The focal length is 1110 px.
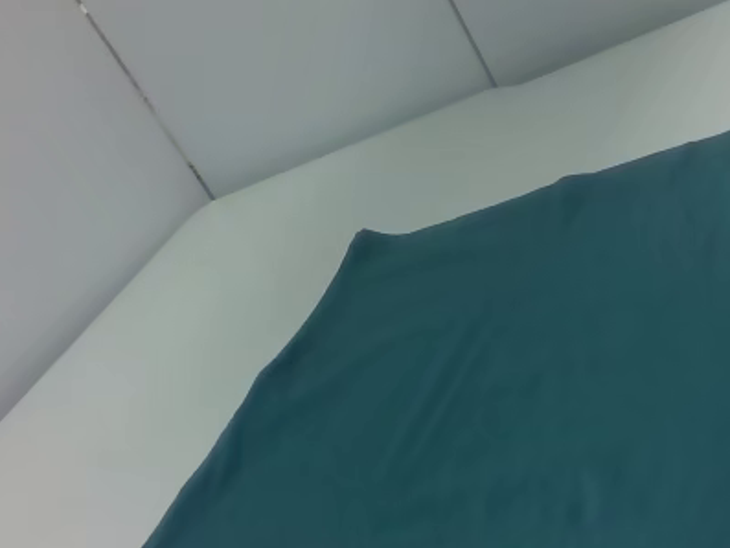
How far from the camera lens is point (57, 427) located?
3.017 ft

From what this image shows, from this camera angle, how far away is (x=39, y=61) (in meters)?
1.143

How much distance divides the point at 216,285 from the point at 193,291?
0.099 ft

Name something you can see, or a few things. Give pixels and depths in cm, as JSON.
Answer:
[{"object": "shirt", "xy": [622, 484], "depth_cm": 46.5}]

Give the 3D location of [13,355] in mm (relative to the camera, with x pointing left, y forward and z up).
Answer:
(333, 1070, -78)

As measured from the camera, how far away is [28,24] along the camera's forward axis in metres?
1.140

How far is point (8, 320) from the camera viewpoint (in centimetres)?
107.0

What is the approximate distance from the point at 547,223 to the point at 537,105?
23.9 cm

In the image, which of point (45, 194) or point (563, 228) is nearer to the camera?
point (563, 228)

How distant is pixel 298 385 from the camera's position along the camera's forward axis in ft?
2.372

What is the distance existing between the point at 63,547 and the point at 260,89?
57.8 cm

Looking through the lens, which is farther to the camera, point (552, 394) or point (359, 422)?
point (359, 422)

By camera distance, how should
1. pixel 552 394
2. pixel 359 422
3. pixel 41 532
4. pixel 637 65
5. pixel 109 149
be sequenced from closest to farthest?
pixel 552 394
pixel 359 422
pixel 41 532
pixel 637 65
pixel 109 149

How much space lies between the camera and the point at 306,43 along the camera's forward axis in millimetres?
1101

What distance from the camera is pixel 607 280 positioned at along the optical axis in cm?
61.8

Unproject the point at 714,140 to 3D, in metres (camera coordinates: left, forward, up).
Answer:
(-0.214, 0.687, 0.082)

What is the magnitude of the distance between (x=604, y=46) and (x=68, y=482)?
0.568 meters

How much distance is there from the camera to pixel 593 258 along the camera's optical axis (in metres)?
0.650
